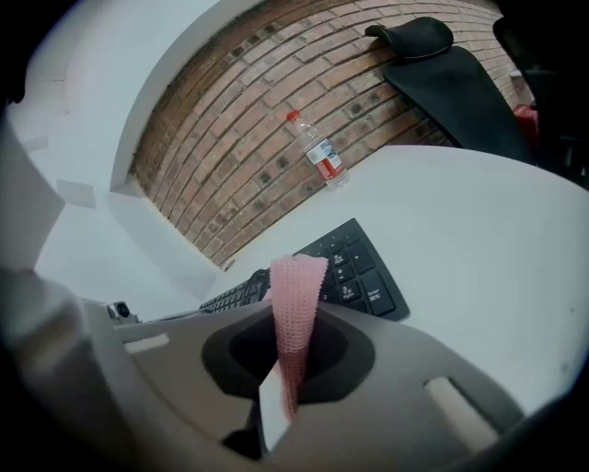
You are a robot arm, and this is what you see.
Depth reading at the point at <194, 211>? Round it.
52 cm
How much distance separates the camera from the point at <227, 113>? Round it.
35 cm
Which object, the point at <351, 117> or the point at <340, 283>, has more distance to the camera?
the point at <351, 117>
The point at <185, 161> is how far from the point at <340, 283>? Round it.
64 cm
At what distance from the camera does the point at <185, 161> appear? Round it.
42 cm
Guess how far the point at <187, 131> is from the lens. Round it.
37 cm
